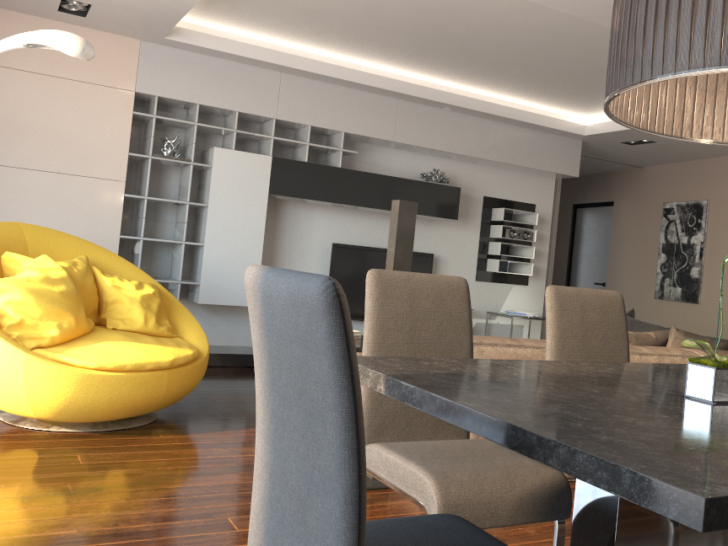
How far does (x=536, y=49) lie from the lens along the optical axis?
5.45 m

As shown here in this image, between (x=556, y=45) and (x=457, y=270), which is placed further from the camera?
(x=457, y=270)

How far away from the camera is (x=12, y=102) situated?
18.0 ft

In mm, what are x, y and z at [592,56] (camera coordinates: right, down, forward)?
(1733, -1641, 5467)

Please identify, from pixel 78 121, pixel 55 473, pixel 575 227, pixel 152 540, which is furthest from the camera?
pixel 575 227

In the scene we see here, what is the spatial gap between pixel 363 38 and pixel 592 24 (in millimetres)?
1794

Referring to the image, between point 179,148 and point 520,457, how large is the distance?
5001 millimetres

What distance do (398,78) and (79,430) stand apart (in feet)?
13.8

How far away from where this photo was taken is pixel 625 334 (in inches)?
105

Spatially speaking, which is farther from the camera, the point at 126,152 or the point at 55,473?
the point at 126,152

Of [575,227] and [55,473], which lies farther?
[575,227]

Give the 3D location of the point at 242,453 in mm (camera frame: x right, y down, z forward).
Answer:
(-579, 868, 3649)

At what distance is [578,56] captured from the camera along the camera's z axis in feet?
18.0

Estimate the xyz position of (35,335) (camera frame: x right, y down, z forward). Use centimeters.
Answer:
(-155, 30, 367)

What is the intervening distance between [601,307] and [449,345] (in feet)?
2.21

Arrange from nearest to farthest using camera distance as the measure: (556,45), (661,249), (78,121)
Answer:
(556,45) < (78,121) < (661,249)

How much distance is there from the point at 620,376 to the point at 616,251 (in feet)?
26.9

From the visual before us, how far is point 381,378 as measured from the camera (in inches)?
60.4

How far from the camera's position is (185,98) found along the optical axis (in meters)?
5.99

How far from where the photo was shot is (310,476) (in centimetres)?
107

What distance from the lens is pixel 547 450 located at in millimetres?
1064

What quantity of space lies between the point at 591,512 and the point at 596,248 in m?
9.08

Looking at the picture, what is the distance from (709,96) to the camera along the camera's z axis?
5.11ft
